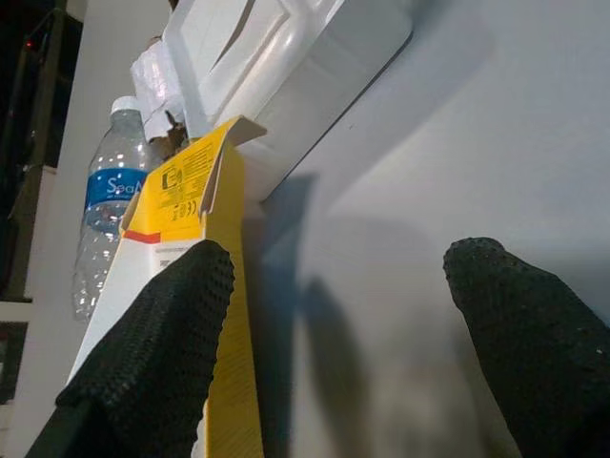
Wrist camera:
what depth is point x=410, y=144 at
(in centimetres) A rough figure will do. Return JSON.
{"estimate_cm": 13}
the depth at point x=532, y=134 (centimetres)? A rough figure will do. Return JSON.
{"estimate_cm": 10}
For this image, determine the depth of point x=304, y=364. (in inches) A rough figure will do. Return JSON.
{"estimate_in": 5}
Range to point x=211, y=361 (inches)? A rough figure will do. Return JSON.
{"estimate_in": 3}
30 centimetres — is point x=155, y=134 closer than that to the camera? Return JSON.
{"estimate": true}
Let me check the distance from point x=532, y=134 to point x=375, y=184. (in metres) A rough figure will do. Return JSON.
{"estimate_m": 0.05}
